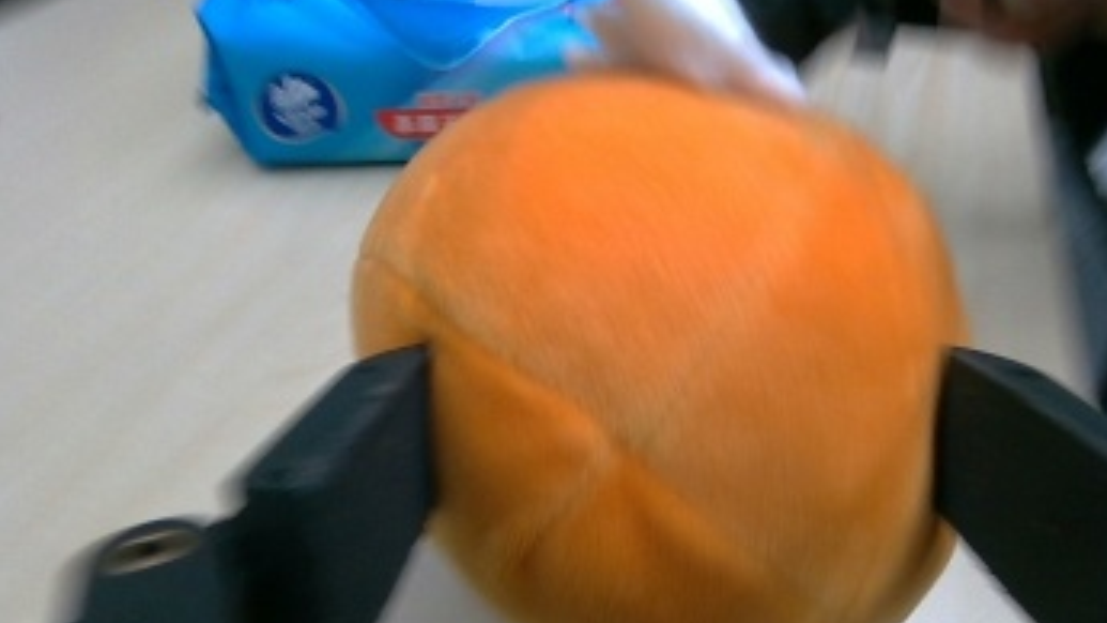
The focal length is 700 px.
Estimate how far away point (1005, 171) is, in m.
0.306
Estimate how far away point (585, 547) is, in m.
0.077
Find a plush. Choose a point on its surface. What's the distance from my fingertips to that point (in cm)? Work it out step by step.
Where the fingertips would meet: at (681, 387), depth ≈ 11.4 cm
Plush: at (652, 255), depth ≈ 7.9 cm
Forward = object depth - fingertip depth = 7.9 - 11.4 = -3.5 cm
Right of the fingertips ≈ -0.6 cm
Down from the fingertips ≈ -1.7 cm
Distance = √(forward² + right² + down²) = √((-3.5)² + (-0.6)² + (-1.7)²) = 3.9 cm
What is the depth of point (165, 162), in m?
0.312
